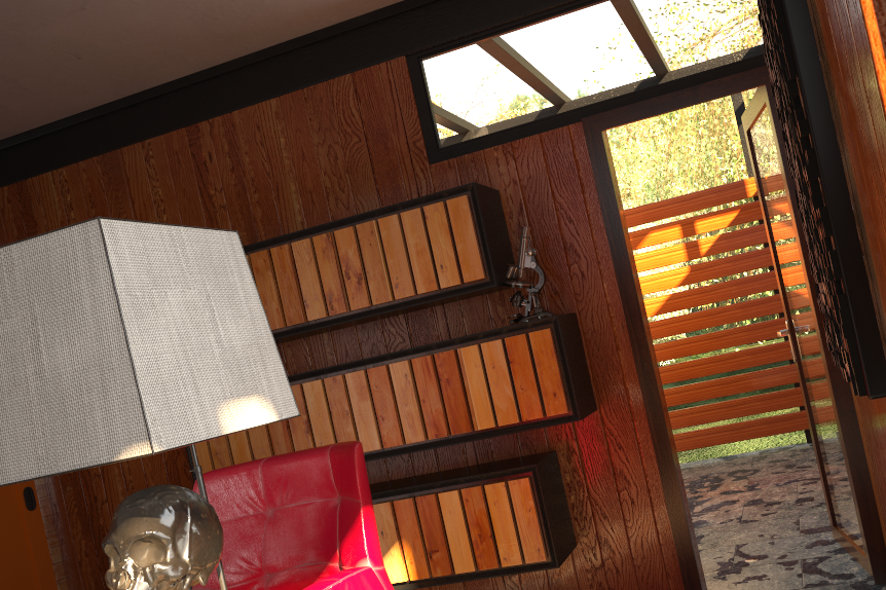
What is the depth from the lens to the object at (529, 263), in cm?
340.8
